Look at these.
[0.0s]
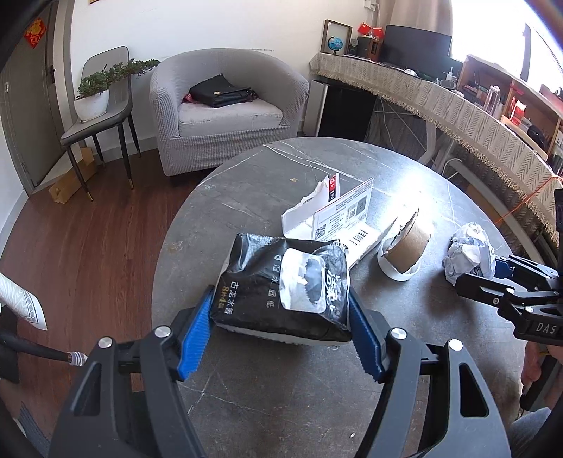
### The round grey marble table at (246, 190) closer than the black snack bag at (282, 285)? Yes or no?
No.

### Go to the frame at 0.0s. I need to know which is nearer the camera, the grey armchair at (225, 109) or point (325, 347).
Point (325, 347).

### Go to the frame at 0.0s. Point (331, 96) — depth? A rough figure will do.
1212 millimetres.

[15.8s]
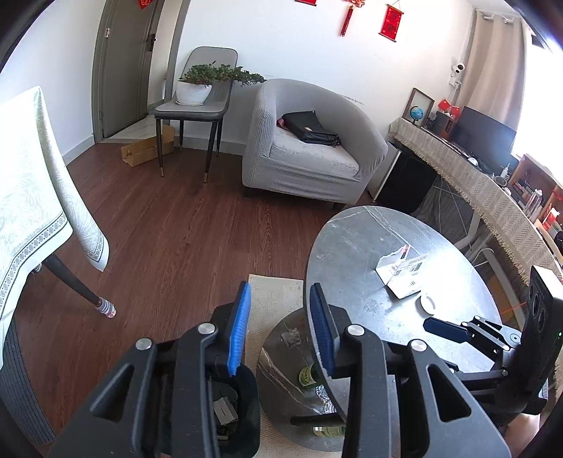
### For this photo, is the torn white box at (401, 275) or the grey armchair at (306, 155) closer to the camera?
The torn white box.

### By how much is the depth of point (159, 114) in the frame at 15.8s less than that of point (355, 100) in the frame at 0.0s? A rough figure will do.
356 millimetres.

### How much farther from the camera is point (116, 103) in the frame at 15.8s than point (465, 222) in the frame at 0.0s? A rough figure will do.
1141 millimetres.

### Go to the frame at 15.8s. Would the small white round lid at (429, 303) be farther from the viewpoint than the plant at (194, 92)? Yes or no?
No.

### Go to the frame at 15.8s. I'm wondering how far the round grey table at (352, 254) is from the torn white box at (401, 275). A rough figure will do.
78 millimetres.

